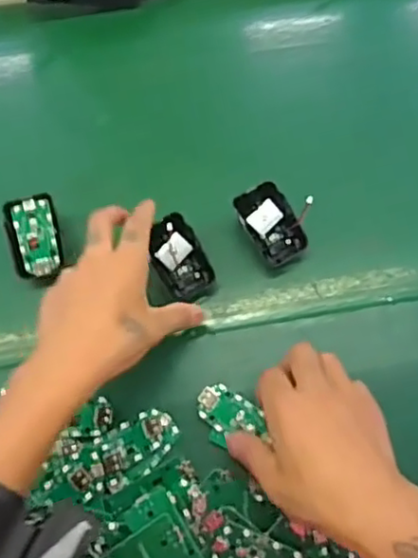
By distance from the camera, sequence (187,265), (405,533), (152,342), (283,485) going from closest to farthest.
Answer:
(405,533)
(283,485)
(152,342)
(187,265)

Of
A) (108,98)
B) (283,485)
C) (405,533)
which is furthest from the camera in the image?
(108,98)

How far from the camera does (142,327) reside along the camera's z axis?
1.439ft

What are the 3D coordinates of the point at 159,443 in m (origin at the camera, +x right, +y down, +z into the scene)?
(-0.036, 0.122, 0.487)

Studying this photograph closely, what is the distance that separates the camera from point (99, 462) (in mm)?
475

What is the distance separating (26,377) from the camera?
40.1 cm

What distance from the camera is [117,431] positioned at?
1.612ft

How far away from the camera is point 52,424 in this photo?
38.5 centimetres

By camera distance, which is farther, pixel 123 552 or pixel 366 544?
pixel 123 552

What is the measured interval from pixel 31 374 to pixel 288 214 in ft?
0.809

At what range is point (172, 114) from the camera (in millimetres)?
1020

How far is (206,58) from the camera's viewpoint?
0.971 metres

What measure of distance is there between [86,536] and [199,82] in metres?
0.775

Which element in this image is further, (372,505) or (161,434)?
(161,434)

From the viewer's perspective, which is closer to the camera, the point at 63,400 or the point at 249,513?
the point at 63,400

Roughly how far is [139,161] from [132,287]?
0.655 m

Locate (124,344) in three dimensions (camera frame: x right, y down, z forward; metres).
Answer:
(-0.055, 0.042, 0.423)

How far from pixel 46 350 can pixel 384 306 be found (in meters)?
0.267

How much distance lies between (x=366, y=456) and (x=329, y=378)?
0.217 ft

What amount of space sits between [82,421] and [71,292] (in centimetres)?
11.3

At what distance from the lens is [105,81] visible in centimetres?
100.9

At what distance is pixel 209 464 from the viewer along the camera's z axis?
0.482 meters

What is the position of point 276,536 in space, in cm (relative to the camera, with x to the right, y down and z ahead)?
(4.8, 17.7, 44.9)
